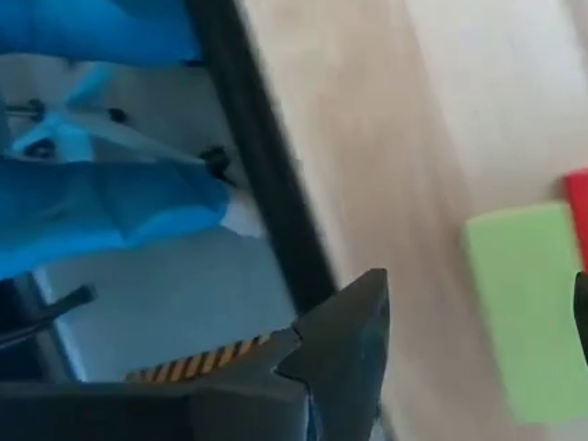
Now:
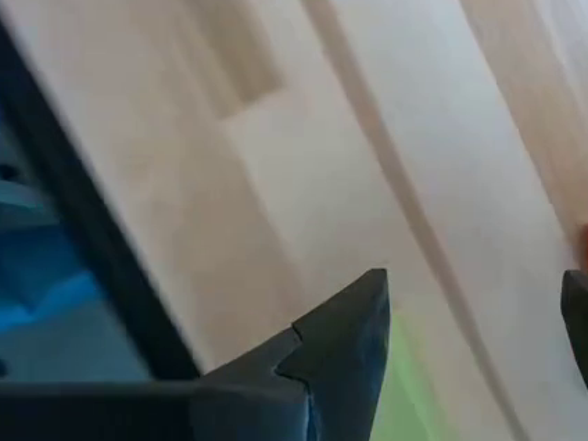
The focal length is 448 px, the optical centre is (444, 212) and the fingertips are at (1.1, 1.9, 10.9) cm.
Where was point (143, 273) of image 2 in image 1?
[290, 165]
